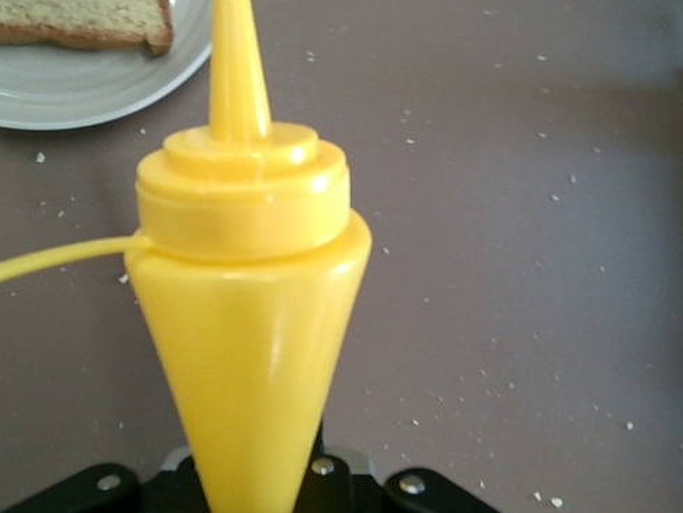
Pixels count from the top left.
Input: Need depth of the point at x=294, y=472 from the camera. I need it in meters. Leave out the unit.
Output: 0.105
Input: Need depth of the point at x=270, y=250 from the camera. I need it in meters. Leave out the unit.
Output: 0.087
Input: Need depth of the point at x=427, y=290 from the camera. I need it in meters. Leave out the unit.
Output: 0.336
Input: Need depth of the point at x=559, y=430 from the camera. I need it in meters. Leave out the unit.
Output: 0.380
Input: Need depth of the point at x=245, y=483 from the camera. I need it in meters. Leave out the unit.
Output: 0.101
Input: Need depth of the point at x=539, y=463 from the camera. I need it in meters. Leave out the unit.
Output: 0.377
